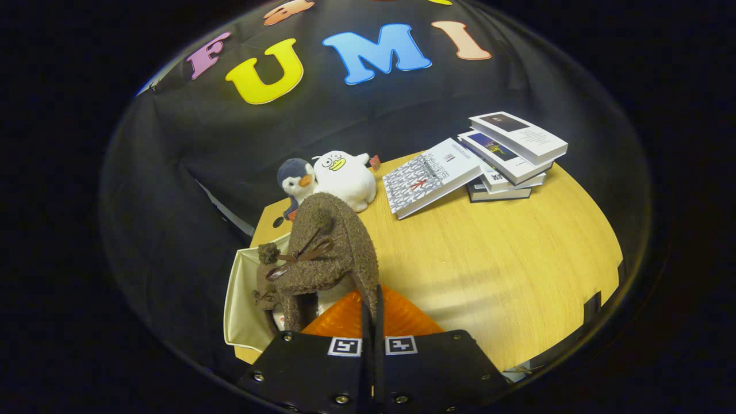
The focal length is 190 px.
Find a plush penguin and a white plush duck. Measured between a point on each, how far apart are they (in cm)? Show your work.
Plush penguin: pixel (296, 179), depth ≈ 43.1 cm
White plush duck: pixel (345, 178), depth ≈ 46.8 cm
Gap in the image plane ≈ 11.8 cm
Depth gap = 46.8 − 43.1 = 3.7 cm
Straight-line distance = √(gap in the image plane² + depth gap²) = √(11.8² + 3.7²) = 12.4 cm
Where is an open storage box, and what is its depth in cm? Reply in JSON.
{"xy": [244, 305], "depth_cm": 28.4}
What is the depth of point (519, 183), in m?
0.318
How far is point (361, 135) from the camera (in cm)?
67.7
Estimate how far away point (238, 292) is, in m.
0.288
